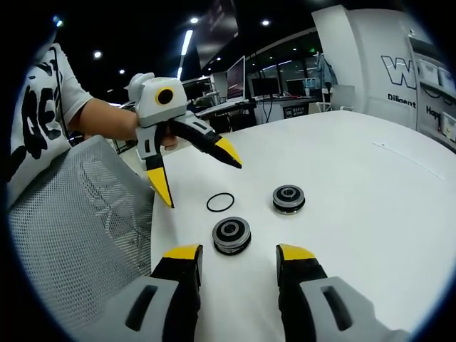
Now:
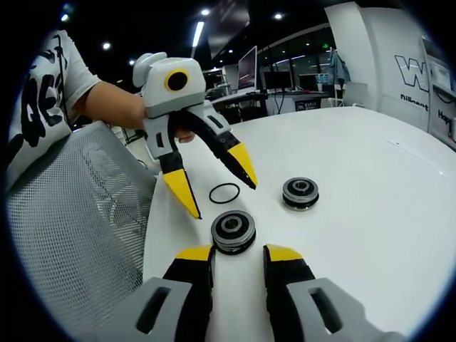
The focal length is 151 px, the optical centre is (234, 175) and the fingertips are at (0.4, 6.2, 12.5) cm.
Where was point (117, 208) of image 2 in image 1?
[116, 218]
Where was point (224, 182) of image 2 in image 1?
[219, 191]
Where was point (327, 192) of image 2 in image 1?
[315, 196]
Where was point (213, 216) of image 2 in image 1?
[213, 223]
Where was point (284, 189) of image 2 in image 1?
[274, 196]
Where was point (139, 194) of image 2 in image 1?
[134, 204]
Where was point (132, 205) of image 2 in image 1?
[130, 215]
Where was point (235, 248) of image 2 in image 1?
[234, 249]
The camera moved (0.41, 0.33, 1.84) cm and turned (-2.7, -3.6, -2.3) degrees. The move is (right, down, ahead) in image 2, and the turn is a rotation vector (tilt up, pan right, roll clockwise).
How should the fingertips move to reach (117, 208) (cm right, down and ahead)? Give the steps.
Match in image 1: (116, 218)
Lens distortion: too large to triangulate
Depth ≈ 17.1 cm
Right of the camera ≈ -17.2 cm
Down from the camera ≈ 4.8 cm
From the fingertips = (right, down, depth) - fingertips = (-17.2, 4.8, 17.1) - (0.4, 6.2, 12.5) = (-17.6, -1.4, 4.6) cm
Is that point where the fingertips would close? no
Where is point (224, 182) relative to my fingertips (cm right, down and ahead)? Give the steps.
Match in image 1: (219, 191)
Lens distortion: small
Corrected for the turn = (219, 191) rotated by (2.7, 3.6, 2.3) degrees = (228, 183)
Disparity in x = 228 - 224 = 4 px, too small to triangulate
Depth ≈ 23.2 cm
Right of the camera ≈ -1.6 cm
Down from the camera ≈ 0.9 cm
From the fingertips = (right, down, depth) - fingertips = (-1.6, 0.9, 23.2) - (0.4, 6.2, 12.5) = (-2.0, -5.3, 10.7) cm
Is that point where the fingertips would close? no
